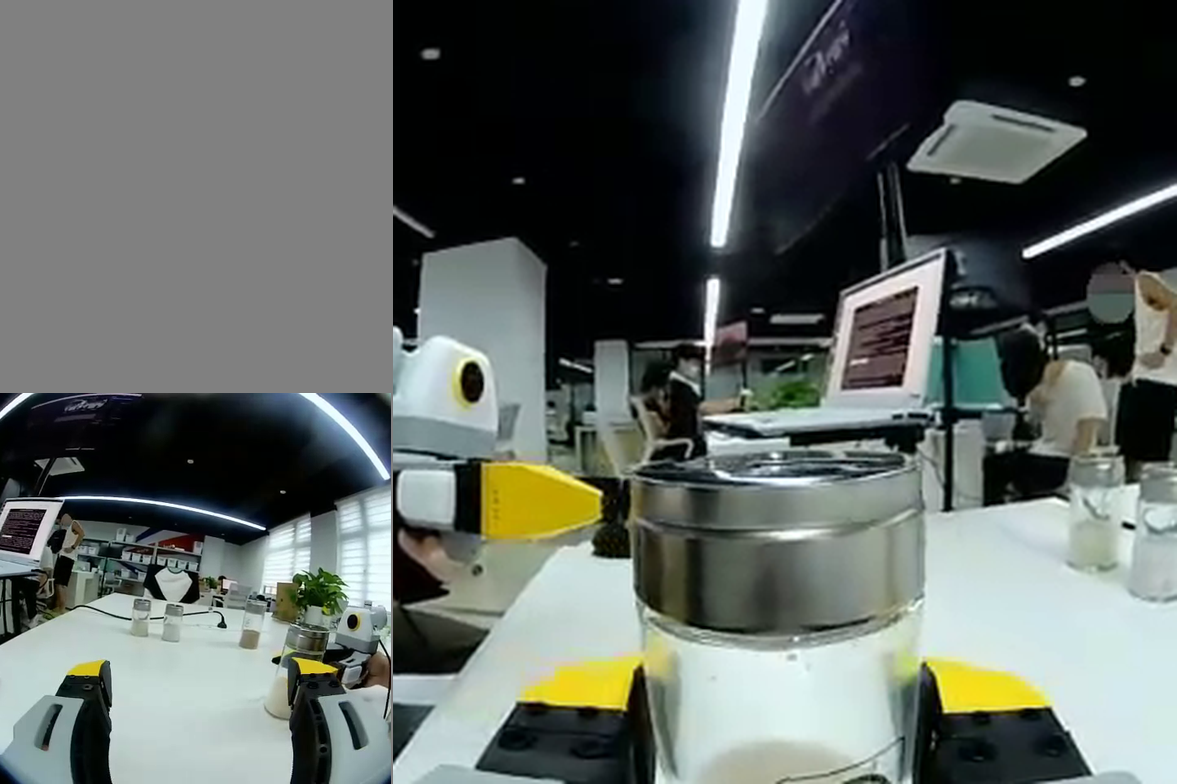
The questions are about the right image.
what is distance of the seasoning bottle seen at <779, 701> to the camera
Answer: Approximately 70 millimetres
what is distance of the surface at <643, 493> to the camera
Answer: Approximately 80 millimetres
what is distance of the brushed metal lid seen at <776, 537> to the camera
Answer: Approximately 70 millimetres
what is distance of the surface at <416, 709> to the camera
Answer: Approximately 249 millimetres
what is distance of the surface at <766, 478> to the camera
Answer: Approximately 75 millimetres
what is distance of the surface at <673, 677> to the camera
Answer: Approximately 76 millimetres
